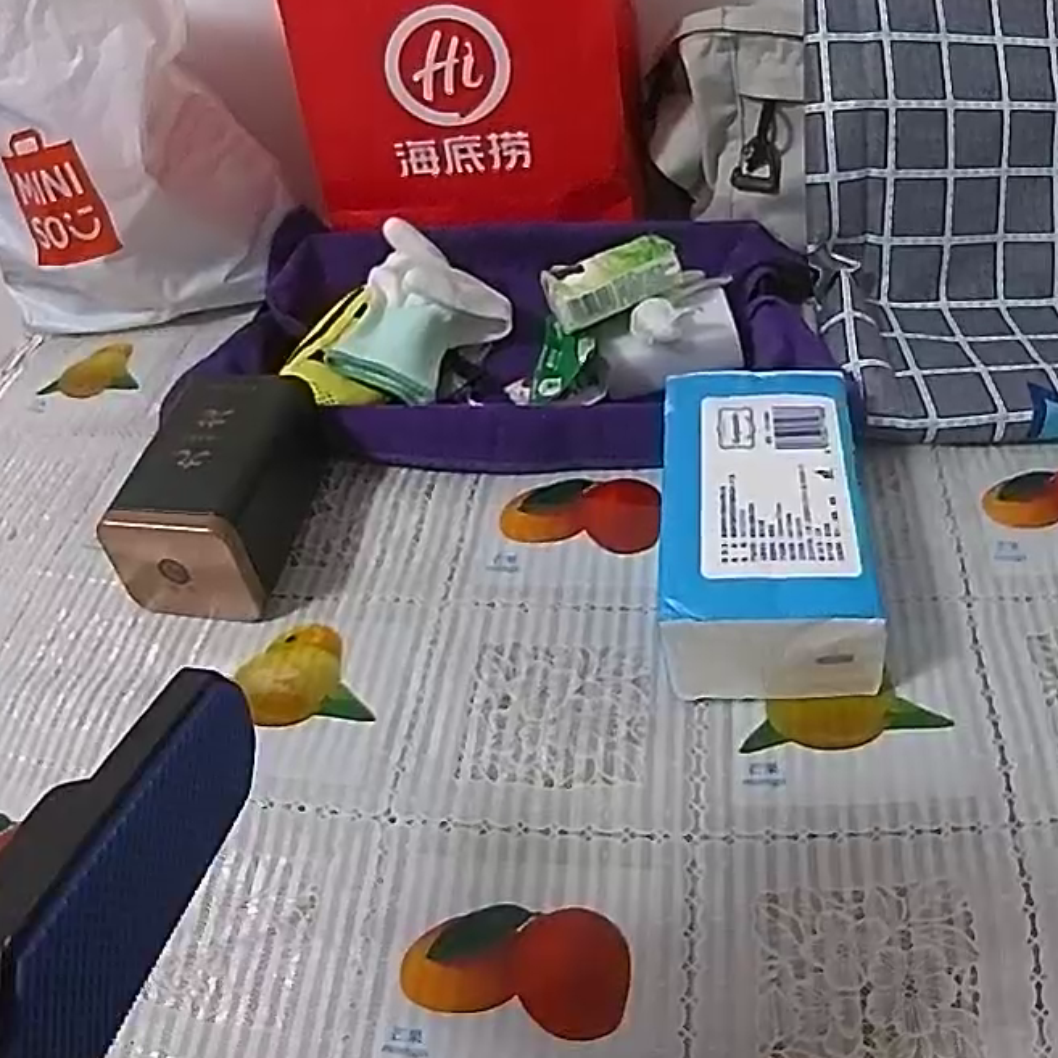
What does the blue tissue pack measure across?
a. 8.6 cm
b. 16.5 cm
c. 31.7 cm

a

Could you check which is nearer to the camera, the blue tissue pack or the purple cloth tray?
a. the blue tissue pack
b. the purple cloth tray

a

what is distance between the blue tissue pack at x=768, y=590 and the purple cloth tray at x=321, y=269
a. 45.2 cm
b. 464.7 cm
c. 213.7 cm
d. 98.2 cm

a

